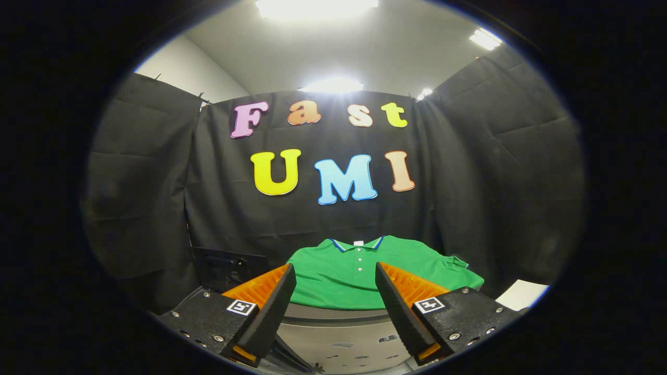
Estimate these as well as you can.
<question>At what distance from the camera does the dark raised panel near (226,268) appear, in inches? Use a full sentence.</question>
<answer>From the lens, the dark raised panel near (226,268) is about 16.7 in away.</answer>
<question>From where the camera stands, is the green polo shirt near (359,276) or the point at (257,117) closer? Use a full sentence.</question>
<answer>Comparing how far the green polo shirt near (359,276) and the point at (257,117) are from the camera, the nearer is the green polo shirt near (359,276).</answer>
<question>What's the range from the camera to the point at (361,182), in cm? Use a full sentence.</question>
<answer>The estimated depth of the point at (361,182) from the camera is 101.6 cm.</answer>
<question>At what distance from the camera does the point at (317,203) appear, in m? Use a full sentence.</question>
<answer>From the lens, the point at (317,203) is about 1.008 m away.</answer>
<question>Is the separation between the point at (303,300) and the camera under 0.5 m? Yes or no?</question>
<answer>Yes</answer>
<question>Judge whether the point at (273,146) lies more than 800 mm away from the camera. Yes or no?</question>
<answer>Yes</answer>
